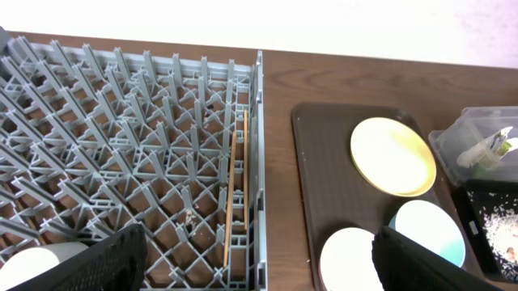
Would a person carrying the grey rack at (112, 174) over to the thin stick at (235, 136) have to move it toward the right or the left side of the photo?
right
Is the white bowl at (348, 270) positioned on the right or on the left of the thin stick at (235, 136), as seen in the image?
right
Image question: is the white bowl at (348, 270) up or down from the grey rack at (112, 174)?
down
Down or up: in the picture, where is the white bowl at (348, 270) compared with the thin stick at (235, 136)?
down
